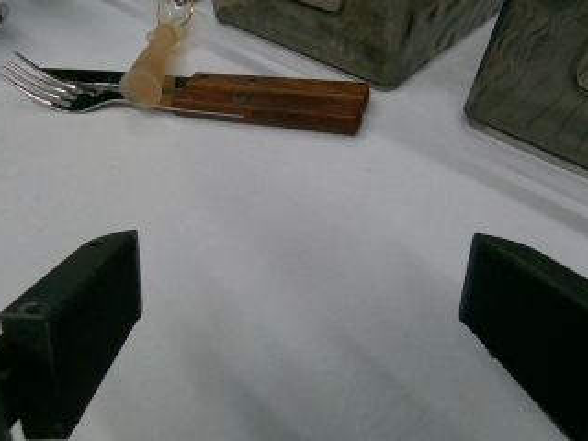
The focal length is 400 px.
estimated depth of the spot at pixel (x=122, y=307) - 0.077 m
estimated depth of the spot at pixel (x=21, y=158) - 0.194 m
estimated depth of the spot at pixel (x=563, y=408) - 0.073 m
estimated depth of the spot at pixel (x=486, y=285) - 0.091 m
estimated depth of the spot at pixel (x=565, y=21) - 0.151 m
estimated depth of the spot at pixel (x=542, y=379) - 0.077 m
